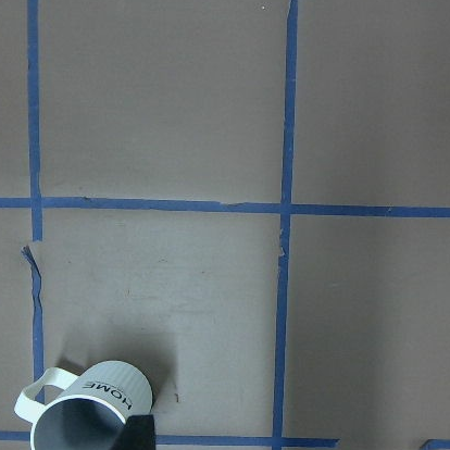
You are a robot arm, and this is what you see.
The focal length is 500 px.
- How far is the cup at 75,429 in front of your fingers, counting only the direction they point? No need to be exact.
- 30 centimetres.
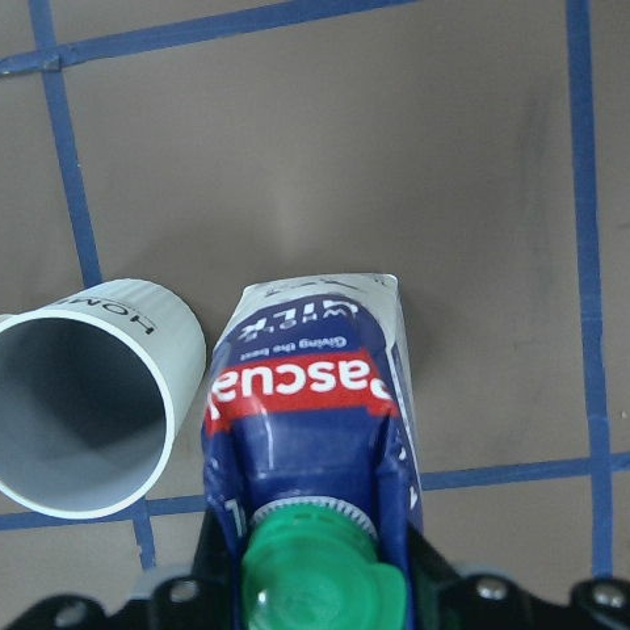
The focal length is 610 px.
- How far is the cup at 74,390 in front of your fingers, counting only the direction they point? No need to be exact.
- 15 centimetres.
